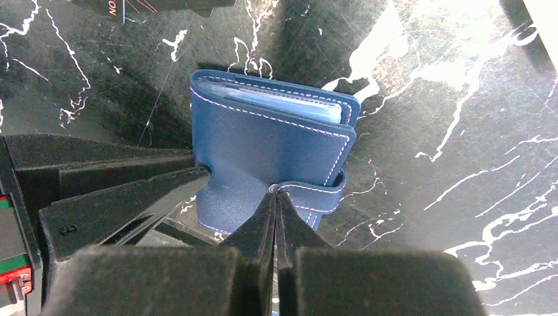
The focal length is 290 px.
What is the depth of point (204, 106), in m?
0.124
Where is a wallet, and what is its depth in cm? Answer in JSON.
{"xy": [274, 135], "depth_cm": 13.0}
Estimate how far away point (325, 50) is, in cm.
11.6
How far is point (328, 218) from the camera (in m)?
0.189
